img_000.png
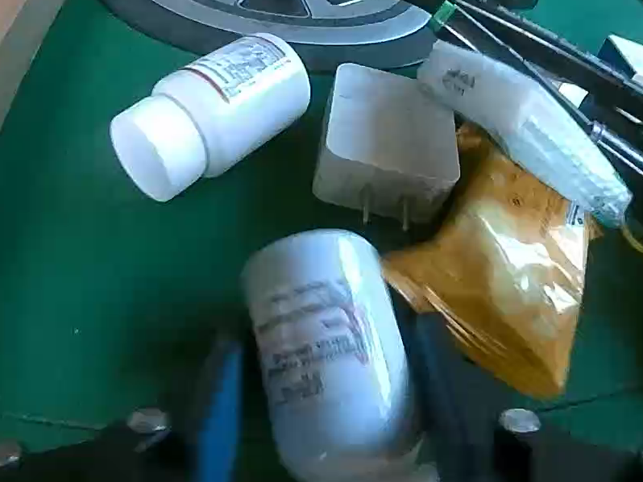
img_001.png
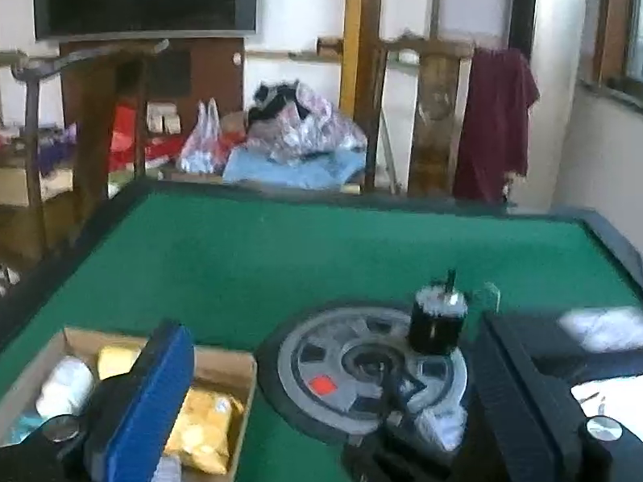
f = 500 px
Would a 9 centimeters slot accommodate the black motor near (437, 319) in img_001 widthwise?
yes

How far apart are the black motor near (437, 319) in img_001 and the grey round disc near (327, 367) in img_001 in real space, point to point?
11.5 centimeters

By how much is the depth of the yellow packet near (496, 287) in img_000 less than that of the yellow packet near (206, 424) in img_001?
21.0 centimeters

